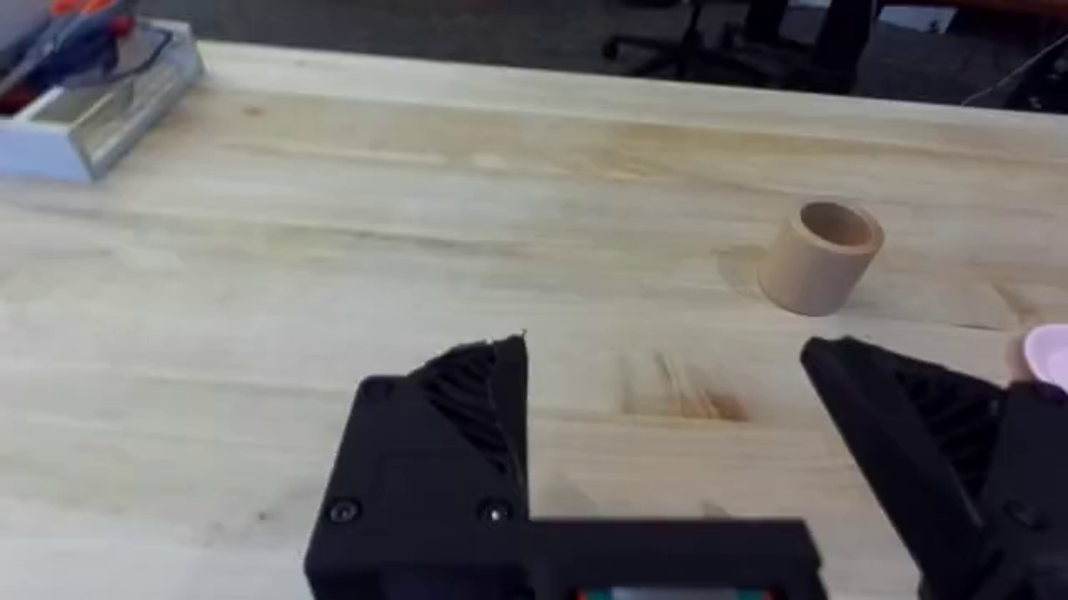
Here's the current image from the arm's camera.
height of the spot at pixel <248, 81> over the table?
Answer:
It's 0.0 cm up.
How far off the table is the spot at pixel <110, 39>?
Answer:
It's 4.5 cm up.
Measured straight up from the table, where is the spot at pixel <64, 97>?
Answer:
It's 3.7 cm up.
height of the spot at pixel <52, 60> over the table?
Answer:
Its height is 5.0 cm.
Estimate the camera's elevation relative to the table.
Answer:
The camera is at 29.0 cm.
